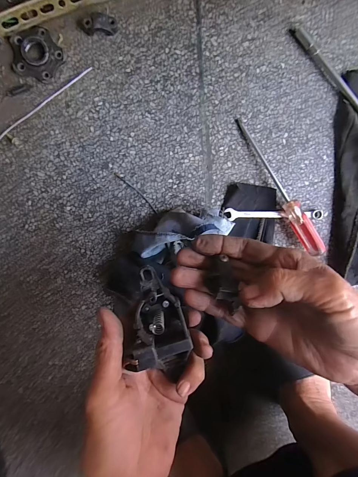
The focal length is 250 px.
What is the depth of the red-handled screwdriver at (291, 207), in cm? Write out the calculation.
Edge pixels: (239, 118), (318, 255)
Real size across the view: about 23.3 cm
Size in the image = sqrt((318 - 239)^2 + (255 - 118)^2) = 158 px
Distance = focal length * real size / size in the image = 250 * 23.3 / 158 = 36.9 cm
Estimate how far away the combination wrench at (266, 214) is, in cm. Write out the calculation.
Edge pixels: (223, 214), (323, 214)
Real size across the view: about 15.6 cm
Size in the image = 323 - 223 = 100 px
Distance = focal length * real size / size in the image = 250 * 15.6 / 100 = 39.0 cm
